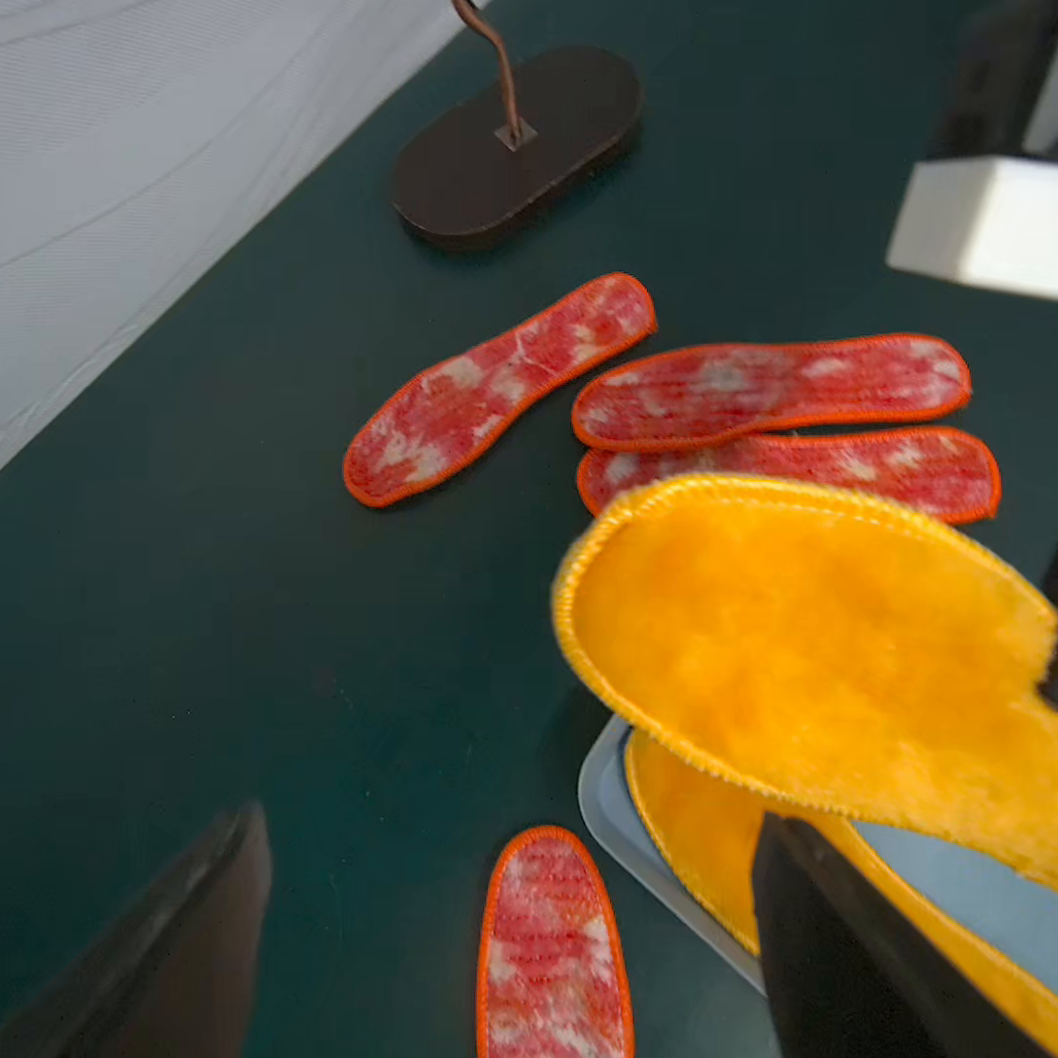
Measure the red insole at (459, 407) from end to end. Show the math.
True size ≈ 24.1 cm
Edge pixels: (347, 488), (637, 280)
Size in the image = √((637 - 347)² + (488 - 280)²) = 357 px
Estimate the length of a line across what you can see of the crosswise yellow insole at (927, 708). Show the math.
True size ≈ 8.4 cm
Edge pixels: (888, 823), (982, 548)
Size in the image = √((982 - 888)² + (823 - 548)²) = 291 px
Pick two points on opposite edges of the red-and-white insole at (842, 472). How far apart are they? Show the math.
True size ≈ 24.1 cm
Edge pixels: (580, 466), (999, 476)
Size in the image = √((999 - 580)² + (476 - 466)²) = 419 px
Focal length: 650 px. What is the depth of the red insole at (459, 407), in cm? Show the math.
Depth = focal length · true size / size in the image = 650 · 24.1 / 357 = 43.9 cm
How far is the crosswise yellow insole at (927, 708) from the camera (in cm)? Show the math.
Depth = focal length · true size / size in the image = 650 · 8.4 / 291 = 18.8 cm
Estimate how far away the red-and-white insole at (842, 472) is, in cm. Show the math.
Depth = focal length · true size / size in the image = 650 · 24.1 / 419 = 37.4 cm
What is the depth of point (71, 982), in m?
0.064
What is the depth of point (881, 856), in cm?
31.7
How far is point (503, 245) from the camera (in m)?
0.497
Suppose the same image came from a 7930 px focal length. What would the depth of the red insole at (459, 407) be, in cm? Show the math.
Depth = focal length · true size / size in the image = 7930 · 24.1 / 357 = 535.3 cm
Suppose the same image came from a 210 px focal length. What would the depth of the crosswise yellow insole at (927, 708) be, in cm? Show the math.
Depth = focal length · true size / size in the image = 210 · 8.4 / 291 = 6.1 cm
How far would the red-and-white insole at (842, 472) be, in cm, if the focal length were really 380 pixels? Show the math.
Depth = focal length · true size / size in the image = 380 · 24.1 / 419 = 21.9 cm
